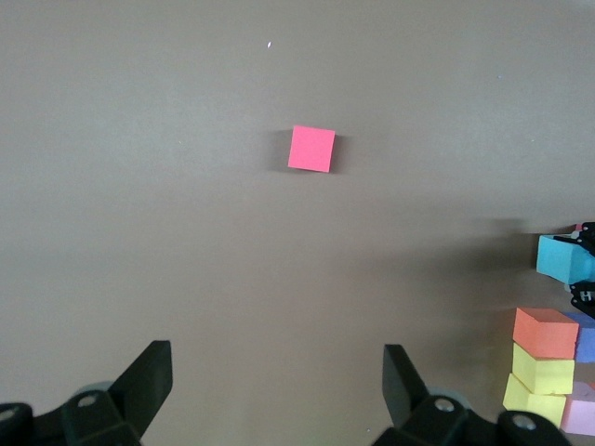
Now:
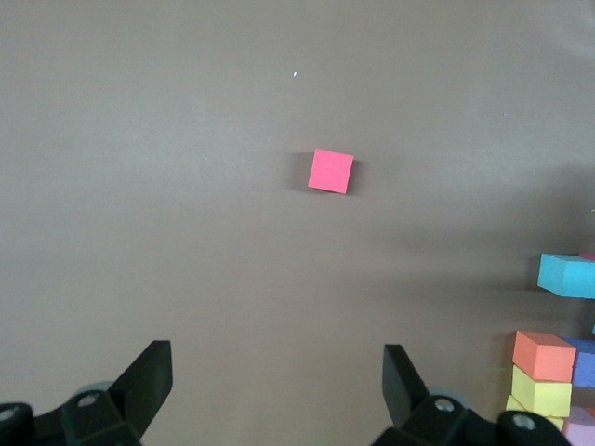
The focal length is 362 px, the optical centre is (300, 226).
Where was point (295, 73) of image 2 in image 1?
[269, 44]
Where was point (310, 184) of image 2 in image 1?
[290, 164]
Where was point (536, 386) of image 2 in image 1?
[538, 364]
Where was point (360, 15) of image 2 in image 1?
out of view
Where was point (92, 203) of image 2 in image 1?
[65, 196]
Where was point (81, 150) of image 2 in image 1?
[47, 140]
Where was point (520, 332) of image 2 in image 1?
[520, 309]
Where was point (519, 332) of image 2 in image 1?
[519, 309]
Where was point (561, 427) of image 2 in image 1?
[563, 404]
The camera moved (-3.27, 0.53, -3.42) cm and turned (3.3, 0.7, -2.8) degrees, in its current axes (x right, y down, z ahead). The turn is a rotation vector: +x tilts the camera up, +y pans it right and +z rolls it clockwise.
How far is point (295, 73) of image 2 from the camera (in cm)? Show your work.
Same point in image 1: (269, 44)
Lens distortion: small
Corrected for the turn = (269, 44) rotated by (-3.3, -0.7, 2.8) degrees = (274, 68)
Shift in x = 274 - 295 = -21 px
Pixels from centre = 274 - 300 = -26 px
Depth = (focal length * move right - pixels from centre * move ahead) / shift = (362 * (-3.27) - (-26) * (-3.42)) / (-21) = (-1183.74 - 88.92) / (-21) = -1272.66 / (-21) = 60.6 cm
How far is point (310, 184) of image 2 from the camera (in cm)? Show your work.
Same point in image 1: (290, 164)
Lens distortion: small
Corrected for the turn = (290, 164) rotated by (-3.3, -0.7, 2.8) degrees = (288, 185)
Shift in x = 288 - 310 = -22 px
Pixels from centre = 288 - 300 = -12 px
Depth = (focal length * move right - pixels from centre * move ahead) / shift = (362 * (-3.27) - (-12) * (-3.42)) / (-22) = (-1183.74 - 41.04) / (-22) = -1224.78 / (-22) = 55.7 cm
